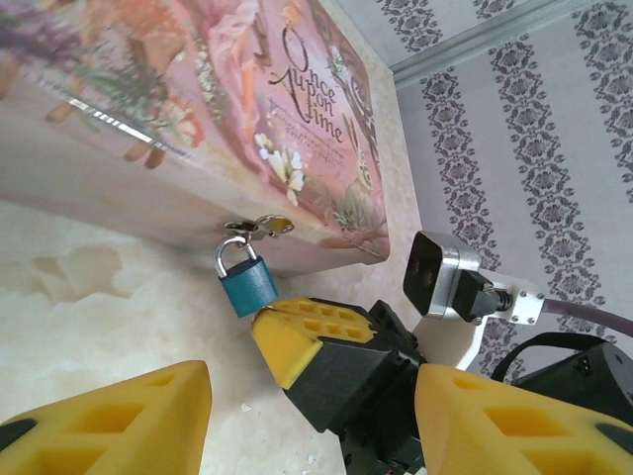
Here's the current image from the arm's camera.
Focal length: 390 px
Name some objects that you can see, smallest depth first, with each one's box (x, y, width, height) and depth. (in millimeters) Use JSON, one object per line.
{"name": "pink floral box", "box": [0, 0, 389, 274], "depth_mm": 131}
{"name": "teal padlock", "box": [215, 236, 64, 82], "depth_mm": 195}

